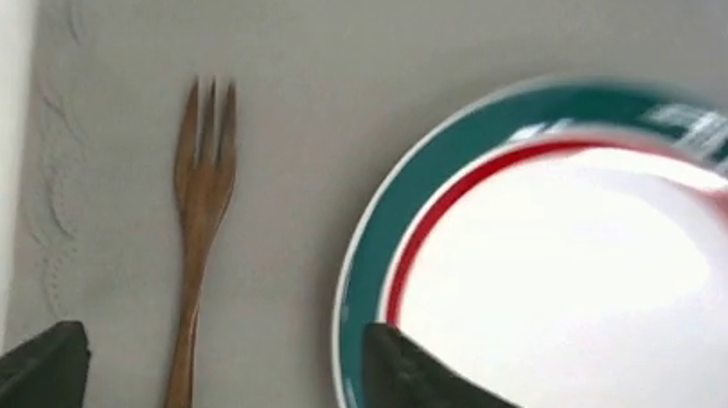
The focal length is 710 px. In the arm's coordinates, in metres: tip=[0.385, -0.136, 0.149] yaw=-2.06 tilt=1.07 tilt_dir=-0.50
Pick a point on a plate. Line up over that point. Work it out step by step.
Plate: at (599, 247)
Where the gripper would land: (239, 359)
Offset right in the image ≈ 0.148 m
Offset up in the image ≈ 0.045 m
Image right, in the arm's axes = (cos(yaw), sin(yaw)) = (cos(-2.06), sin(-2.06)) = (-0.470, -0.883)
Image up, in the arm's axes = (-sin(yaw), cos(yaw)) = (0.883, -0.470)
Move = offset right × image right + offset up × image up = 0.148 × (-0.470, -0.883) + 0.045 × (0.883, -0.470) = (-0.030, -0.152) m
Target = tip + move = (0.385, -0.136) + (-0.030, -0.152) = (0.355, -0.288) m
Distance to move = √((-0.030)² + (-0.152)²) = 0.155 m
Lined up to begin with (within 0.02 m)? 0.155 ≥ 0.02, so no
